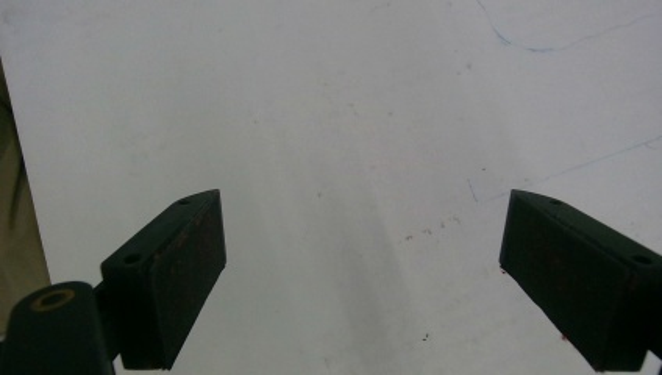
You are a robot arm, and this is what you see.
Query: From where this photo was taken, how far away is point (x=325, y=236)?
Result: Close to 195 mm.
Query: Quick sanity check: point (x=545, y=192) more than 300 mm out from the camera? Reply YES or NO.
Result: NO
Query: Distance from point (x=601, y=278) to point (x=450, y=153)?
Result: Close to 140 mm.
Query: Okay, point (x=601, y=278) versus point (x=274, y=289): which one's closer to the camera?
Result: Point (x=601, y=278), I think.
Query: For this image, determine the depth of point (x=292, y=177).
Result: It's roughly 201 mm from the lens.
